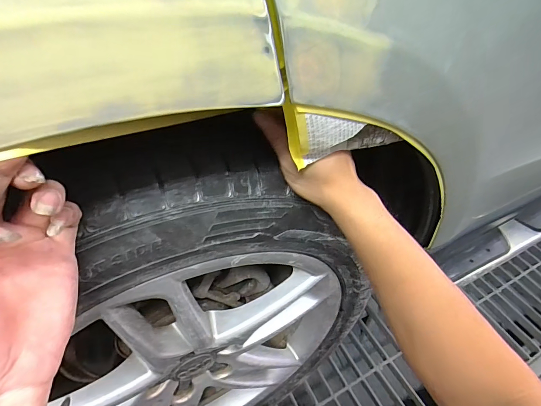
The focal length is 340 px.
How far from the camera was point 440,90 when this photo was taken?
0.29 metres

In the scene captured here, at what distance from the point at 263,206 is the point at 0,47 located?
0.23 m

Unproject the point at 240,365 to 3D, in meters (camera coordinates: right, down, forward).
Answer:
(-0.049, 0.271, 0.563)

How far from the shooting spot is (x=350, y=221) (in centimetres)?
32.7

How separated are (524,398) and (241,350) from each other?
380mm

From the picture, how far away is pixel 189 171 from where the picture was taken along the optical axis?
12.10 inches

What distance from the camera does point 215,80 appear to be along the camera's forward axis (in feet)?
0.63

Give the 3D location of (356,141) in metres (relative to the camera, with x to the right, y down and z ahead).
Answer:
(0.080, -0.057, 0.308)

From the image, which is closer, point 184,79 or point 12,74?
point 12,74

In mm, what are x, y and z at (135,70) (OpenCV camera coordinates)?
(-67, -66, 171)

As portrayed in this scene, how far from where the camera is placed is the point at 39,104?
0.537 feet

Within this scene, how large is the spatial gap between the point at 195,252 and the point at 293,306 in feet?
0.88

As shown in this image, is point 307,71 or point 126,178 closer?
point 307,71

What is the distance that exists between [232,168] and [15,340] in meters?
0.20

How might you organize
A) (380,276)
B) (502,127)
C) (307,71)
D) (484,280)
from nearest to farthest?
(307,71)
(380,276)
(502,127)
(484,280)

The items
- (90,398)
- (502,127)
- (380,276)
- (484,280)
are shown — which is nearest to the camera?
(380,276)

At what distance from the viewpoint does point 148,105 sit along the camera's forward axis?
18.6 cm

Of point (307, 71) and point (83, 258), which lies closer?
point (307, 71)

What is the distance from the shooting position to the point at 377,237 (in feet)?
1.04

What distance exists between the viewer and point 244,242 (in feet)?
1.17

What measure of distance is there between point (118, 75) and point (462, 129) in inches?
12.98

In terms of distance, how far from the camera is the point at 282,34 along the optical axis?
0.19 m

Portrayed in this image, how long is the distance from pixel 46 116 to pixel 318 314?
1.852ft
